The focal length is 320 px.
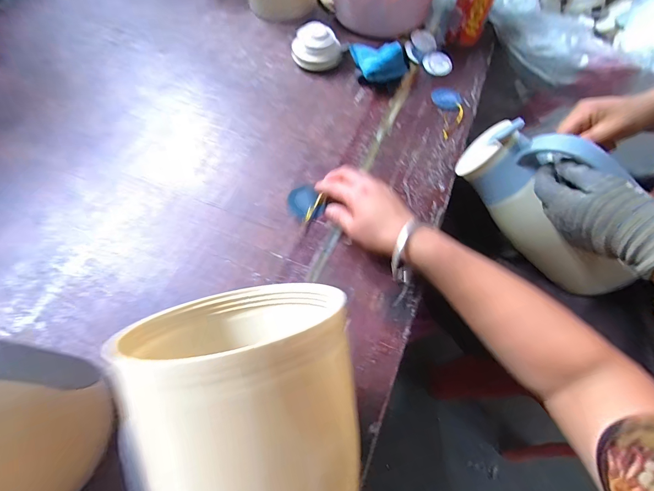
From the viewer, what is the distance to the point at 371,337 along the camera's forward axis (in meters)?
0.36

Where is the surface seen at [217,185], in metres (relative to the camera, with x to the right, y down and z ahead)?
(-0.157, -0.086, 0.458)

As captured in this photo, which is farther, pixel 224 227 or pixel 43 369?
pixel 224 227

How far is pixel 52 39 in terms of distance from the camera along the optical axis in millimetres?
606

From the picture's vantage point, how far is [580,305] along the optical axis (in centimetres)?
45.7

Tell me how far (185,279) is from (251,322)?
172 millimetres

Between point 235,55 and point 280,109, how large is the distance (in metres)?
0.19

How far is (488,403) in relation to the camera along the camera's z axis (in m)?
1.00

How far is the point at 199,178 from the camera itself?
464 millimetres

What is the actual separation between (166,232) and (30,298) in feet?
0.55

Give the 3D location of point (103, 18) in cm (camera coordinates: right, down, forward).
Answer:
(-45.0, -45.7, 64.3)

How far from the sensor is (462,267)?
0.32 m

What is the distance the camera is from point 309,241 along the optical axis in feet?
1.37

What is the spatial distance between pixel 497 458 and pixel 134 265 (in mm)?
1052

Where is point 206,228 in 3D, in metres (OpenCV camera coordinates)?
(-0.160, -0.023, 0.423)

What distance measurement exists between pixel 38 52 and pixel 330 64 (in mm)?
542

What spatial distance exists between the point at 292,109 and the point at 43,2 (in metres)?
0.63

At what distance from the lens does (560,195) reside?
35.4 centimetres

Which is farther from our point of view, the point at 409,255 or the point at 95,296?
the point at 95,296

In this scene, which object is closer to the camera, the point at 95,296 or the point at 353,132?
the point at 95,296

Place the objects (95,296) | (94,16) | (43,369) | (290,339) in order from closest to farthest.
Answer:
(290,339)
(43,369)
(95,296)
(94,16)

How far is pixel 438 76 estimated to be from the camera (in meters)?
0.58

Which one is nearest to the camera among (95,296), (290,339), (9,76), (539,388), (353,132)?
(290,339)
